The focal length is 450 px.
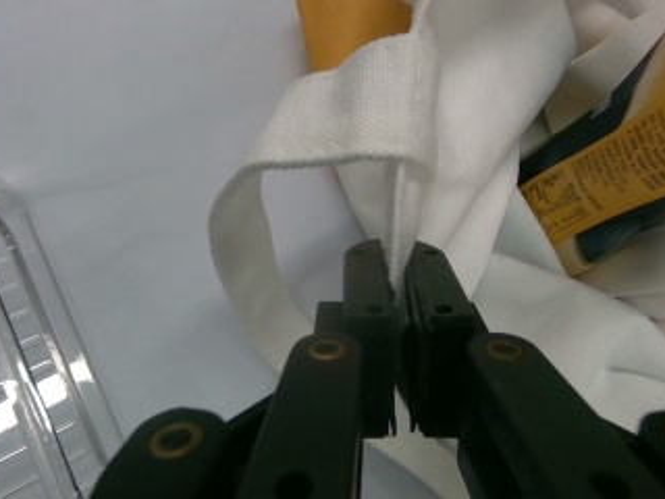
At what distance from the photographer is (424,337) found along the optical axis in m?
0.08

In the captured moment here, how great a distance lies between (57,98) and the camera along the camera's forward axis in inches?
7.42

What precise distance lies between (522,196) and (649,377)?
7.8cm

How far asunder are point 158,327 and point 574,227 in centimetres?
15.8

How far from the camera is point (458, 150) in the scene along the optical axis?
0.438 feet

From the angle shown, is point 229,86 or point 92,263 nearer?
point 92,263

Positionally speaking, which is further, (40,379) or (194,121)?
(194,121)

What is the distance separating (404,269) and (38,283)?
0.14 m

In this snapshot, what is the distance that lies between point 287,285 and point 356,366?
119 mm

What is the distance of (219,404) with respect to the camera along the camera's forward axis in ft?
0.55

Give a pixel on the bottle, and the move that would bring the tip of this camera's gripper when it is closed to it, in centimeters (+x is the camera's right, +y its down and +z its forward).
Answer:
[655, 146], offset (7.6, -3.5, 1.0)

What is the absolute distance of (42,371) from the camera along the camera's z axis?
0.515 feet

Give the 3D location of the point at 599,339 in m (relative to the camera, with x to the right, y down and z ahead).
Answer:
(0.095, 0.032, 0.155)

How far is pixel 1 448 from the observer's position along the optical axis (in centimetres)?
14.9

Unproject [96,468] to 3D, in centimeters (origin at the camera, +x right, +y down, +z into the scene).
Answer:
(-7.9, 7.4, 15.2)

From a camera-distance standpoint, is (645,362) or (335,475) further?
(645,362)

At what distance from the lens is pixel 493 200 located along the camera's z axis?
0.16 metres

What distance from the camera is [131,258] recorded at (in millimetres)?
175
